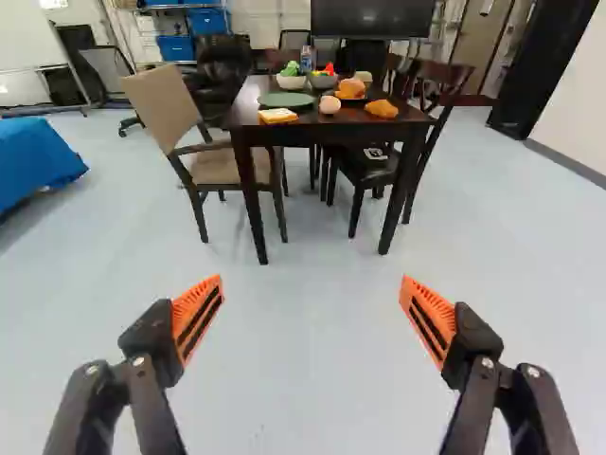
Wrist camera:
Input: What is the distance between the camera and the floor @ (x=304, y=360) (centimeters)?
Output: around 89.2 centimeters
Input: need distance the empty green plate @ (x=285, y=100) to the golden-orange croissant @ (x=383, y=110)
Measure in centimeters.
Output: around 42.3 centimeters
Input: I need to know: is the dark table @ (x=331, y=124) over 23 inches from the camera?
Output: yes
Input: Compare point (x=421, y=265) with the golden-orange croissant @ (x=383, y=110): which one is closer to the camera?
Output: the golden-orange croissant @ (x=383, y=110)
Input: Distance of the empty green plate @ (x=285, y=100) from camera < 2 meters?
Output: yes
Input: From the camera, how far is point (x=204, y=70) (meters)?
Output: around 2.953 meters
